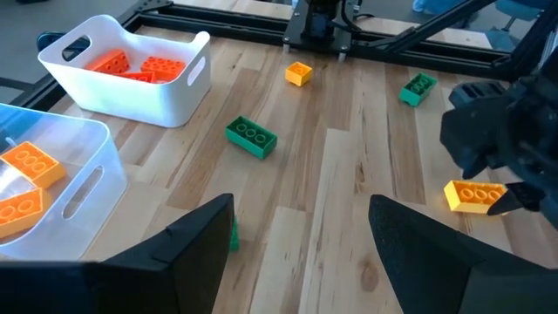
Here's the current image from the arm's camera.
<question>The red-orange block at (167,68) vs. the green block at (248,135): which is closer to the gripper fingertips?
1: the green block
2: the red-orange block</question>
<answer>1</answer>
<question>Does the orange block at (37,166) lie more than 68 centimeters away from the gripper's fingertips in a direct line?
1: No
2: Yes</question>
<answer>1</answer>
